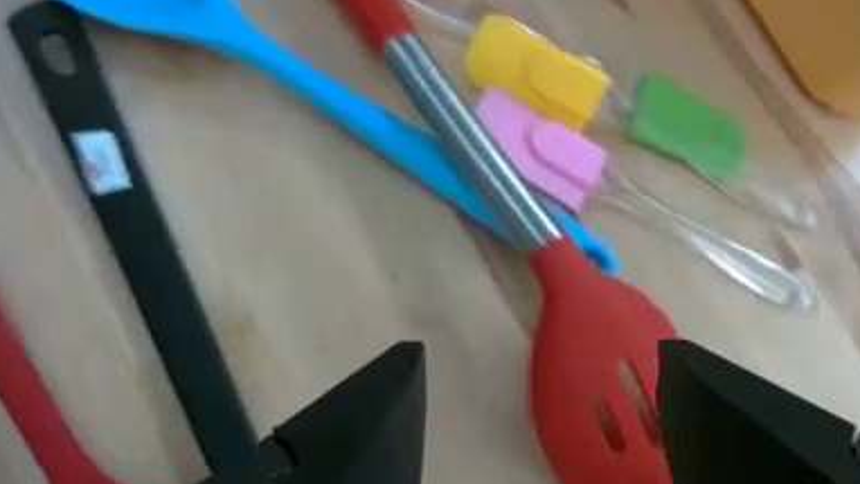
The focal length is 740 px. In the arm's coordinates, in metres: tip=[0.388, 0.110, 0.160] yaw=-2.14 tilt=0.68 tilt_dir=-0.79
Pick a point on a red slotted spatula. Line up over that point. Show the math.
Red slotted spatula: at (593, 390)
Spot straight below the gripper: (433, 449)
Gap right in the picture: about 0.051 m
Gap up in the picture: about 0.018 m
Picture right, in the arm's axes = (cos(yaw), sin(yaw)) = (cos(-2.14), sin(-2.14)) = (-0.539, -0.842)
Picture up, in the arm's axes = (-sin(yaw), cos(yaw)) = (0.842, -0.539)
Move = gap right * picture right + gap up * picture up = 0.051 * (-0.539, -0.842) + 0.018 * (0.842, -0.539) = (-0.012, -0.053) m
New position = tip + move = (0.388, 0.110) + (-0.012, -0.053) = (0.376, 0.057) m
Length of the move = sqrt((-0.012)^2 + (-0.053)^2) = 0.054 m
Lined up to begin with (within 0.02 m)? 0.054 >= 0.02, so no
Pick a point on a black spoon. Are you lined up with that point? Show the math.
Black spoon: at (133, 237)
Spot straight below the gripper: (433, 449)
Gap right in the picture: about -0.110 m
Gap up in the picture: about 0.071 m
Picture right, in the arm's axes = (cos(yaw), sin(yaw)) = (cos(-2.14), sin(-2.14)) = (-0.539, -0.842)
Picture up, in the arm's axes = (-sin(yaw), cos(yaw)) = (0.842, -0.539)
Move = gap right * picture right + gap up * picture up = -0.110 * (-0.539, -0.842) + 0.071 * (0.842, -0.539) = (0.119, 0.054) m
New position = tip + move = (0.388, 0.110) + (0.119, 0.054) = (0.507, 0.164) m
Length of the move = sqrt(0.119^2 + 0.054^2) = 0.131 m
Lined up (within 0.02 m)? 0.131 >= 0.02, so no
